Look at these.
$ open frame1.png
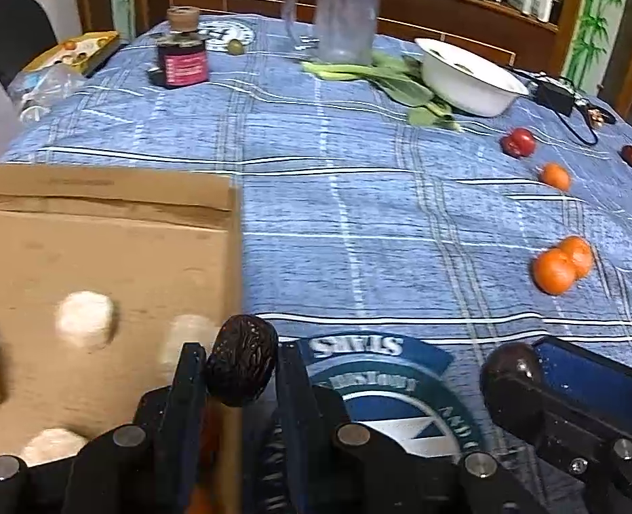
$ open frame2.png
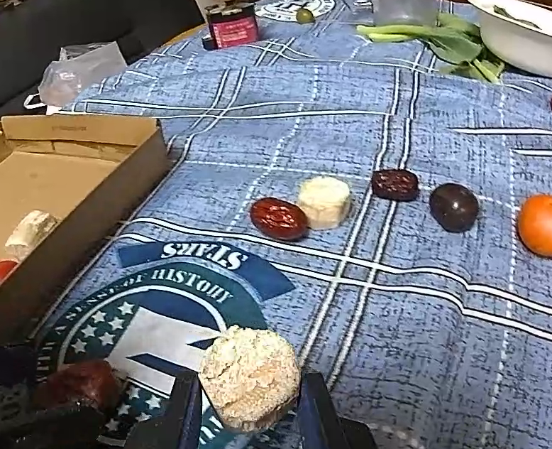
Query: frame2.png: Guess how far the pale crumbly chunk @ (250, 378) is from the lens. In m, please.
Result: The pale crumbly chunk @ (250, 378) sits about 0.109 metres away.
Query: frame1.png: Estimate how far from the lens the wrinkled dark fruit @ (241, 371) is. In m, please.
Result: 0.114 metres or so.
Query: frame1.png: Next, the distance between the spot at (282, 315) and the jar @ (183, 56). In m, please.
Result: Around 0.316 metres, point to point.
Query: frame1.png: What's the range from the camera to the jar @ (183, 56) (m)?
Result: It's about 0.387 metres away.
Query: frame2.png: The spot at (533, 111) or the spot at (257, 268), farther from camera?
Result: That's the spot at (533, 111).
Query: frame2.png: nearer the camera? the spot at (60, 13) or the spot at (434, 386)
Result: The spot at (434, 386) sits closer.
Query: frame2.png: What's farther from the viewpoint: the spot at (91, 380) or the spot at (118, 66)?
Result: My answer is the spot at (118, 66).
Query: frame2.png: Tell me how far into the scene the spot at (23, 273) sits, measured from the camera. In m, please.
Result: It's roughly 0.191 metres from the lens.
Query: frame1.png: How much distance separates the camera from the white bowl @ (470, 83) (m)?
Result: About 0.417 metres.
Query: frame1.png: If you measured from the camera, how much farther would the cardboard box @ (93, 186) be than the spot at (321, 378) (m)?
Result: About 0.031 metres.
